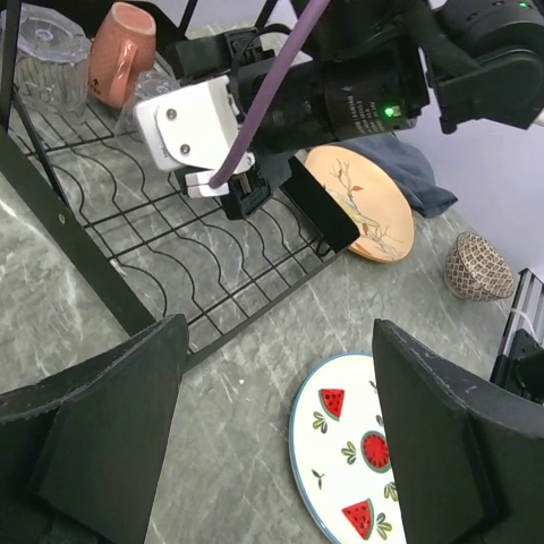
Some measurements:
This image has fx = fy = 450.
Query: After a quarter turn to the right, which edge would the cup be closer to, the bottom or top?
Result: top
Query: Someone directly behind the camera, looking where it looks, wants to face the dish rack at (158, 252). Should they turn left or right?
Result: left
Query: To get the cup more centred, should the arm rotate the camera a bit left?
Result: yes
